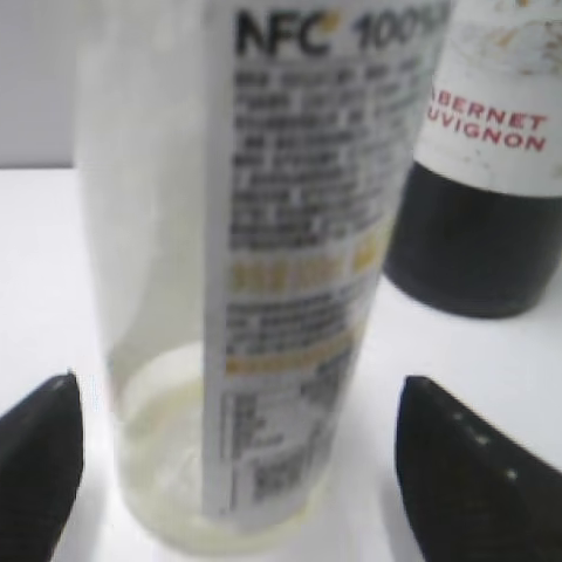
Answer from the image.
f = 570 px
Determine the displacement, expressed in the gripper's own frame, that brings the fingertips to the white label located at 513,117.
Right by 0.072 metres, up by 0.055 metres, forward by 0.056 metres.

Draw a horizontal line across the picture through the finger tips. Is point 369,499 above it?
Nope.

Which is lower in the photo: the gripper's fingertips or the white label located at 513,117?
The gripper's fingertips.

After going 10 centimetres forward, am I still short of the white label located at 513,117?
Nope.

